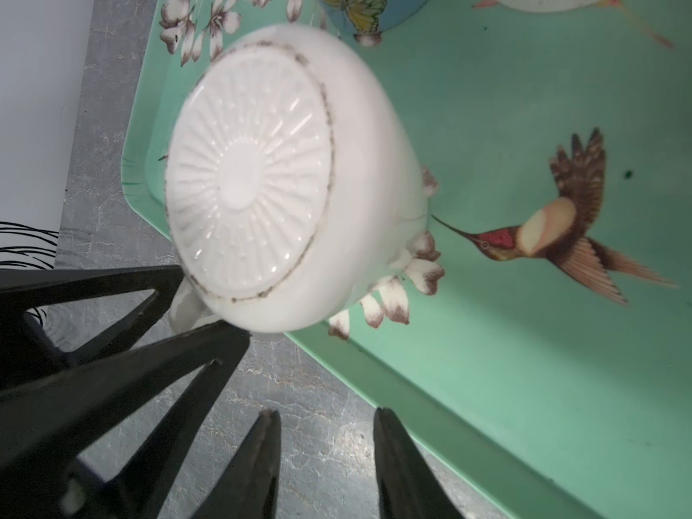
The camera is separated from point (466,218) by 14 cm.
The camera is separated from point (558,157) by 13 cm.
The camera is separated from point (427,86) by 15 cm.
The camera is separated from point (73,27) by 38 cm.
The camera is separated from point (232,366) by 11 cm.
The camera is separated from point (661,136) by 11 cm.
